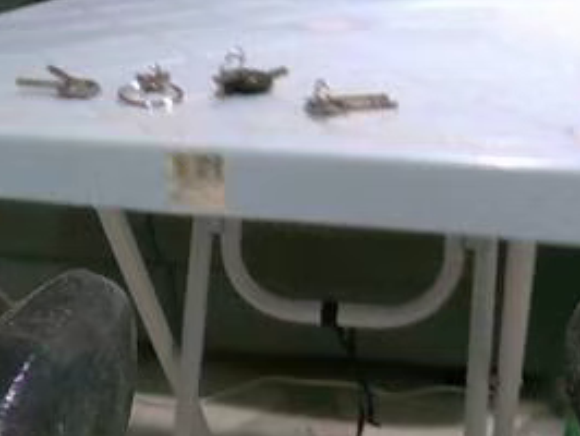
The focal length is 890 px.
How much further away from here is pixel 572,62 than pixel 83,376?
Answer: around 22.4 in
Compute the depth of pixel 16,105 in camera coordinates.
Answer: around 22.3 in
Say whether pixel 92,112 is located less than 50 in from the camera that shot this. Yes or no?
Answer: yes
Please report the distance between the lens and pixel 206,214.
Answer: around 19.1 in
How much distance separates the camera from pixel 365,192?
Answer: around 18.1 in
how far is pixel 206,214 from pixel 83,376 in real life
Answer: around 16.0 in
